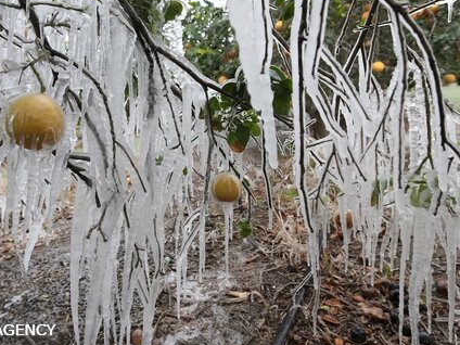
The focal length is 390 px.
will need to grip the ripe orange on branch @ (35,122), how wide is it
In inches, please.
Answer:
Approximately 2.9 inches.
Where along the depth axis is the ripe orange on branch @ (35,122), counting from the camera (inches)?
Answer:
Approximately 18.5 inches.
